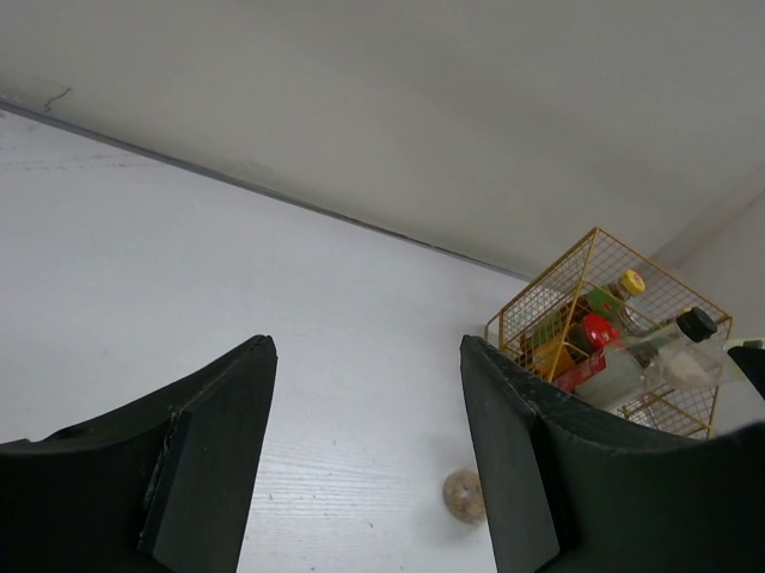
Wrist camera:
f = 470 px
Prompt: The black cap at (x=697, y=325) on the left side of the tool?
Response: No

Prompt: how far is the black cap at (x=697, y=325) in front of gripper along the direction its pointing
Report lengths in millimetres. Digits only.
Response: 177

